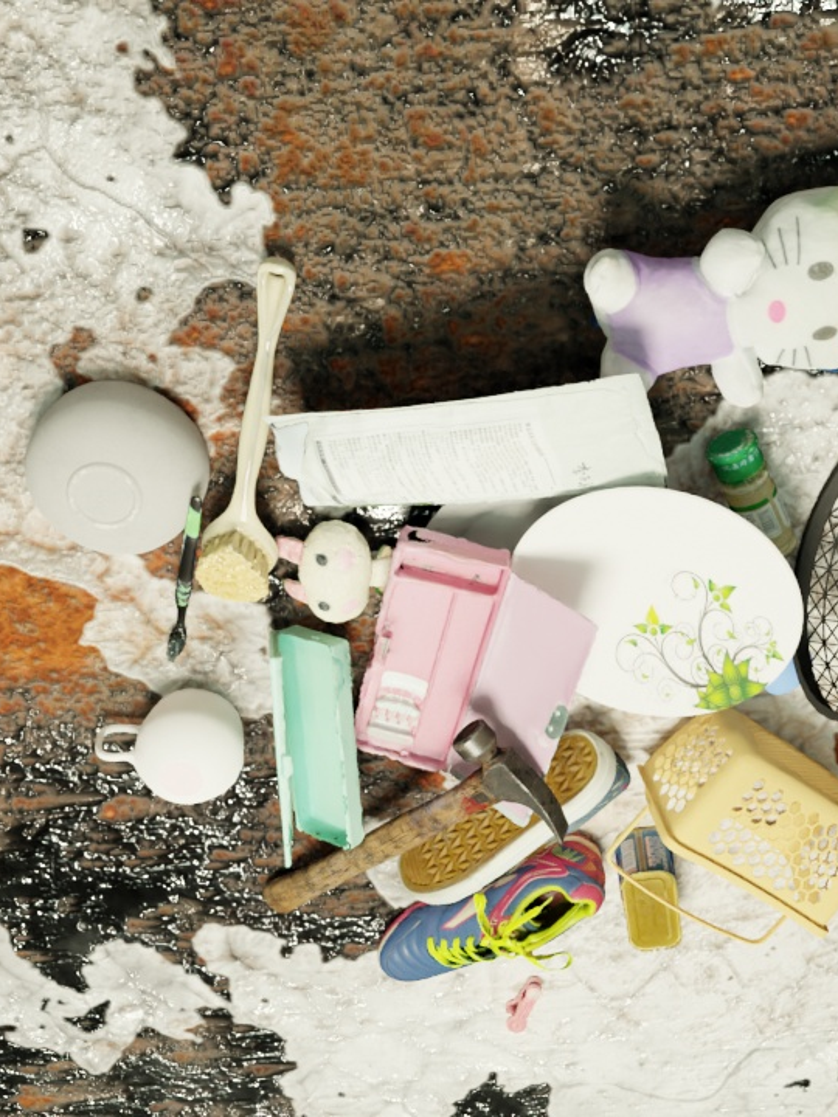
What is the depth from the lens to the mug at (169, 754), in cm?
118.3
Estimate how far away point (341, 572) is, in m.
1.094
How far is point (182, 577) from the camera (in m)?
1.103
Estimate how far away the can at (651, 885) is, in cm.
128.7
